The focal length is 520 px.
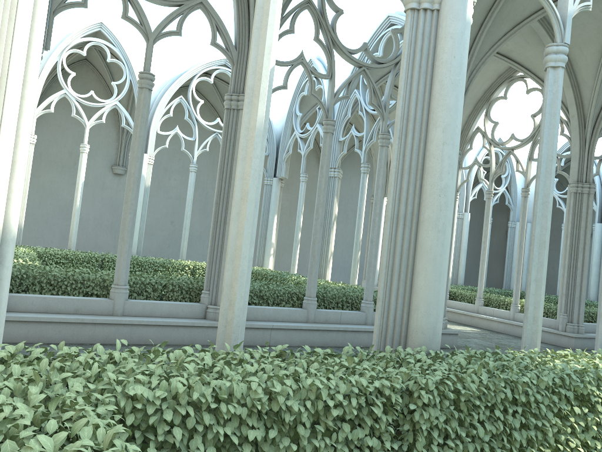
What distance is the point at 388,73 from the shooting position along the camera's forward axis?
14748 mm

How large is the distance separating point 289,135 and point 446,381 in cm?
1503

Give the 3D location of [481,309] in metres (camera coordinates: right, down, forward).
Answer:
(5.33, 2.48, 15.42)

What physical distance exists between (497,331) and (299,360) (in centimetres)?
1240

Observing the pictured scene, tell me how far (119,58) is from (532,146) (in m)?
13.0

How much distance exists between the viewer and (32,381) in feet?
7.68

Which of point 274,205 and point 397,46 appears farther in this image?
point 274,205

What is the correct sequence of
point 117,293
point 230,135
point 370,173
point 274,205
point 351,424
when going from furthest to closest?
1. point 370,173
2. point 274,205
3. point 230,135
4. point 117,293
5. point 351,424

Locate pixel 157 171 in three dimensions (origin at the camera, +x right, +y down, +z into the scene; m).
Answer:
(-5.66, -2.15, 20.60)

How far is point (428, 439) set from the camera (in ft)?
11.1

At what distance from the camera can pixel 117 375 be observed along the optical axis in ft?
8.76

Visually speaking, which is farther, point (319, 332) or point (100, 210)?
point (100, 210)

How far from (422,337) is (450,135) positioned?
1705mm

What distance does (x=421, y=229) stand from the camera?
4403mm

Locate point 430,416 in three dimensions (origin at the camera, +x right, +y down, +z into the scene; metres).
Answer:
(0.81, 1.19, 3.26)

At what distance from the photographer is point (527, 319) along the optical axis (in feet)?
17.6

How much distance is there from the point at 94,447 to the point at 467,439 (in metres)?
2.51

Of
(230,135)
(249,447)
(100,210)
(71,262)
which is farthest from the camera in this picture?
(100,210)

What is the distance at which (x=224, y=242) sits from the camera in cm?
848

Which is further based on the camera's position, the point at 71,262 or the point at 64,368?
the point at 71,262

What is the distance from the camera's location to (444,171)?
4369 mm

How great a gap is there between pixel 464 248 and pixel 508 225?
3354 millimetres

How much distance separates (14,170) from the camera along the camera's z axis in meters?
3.11
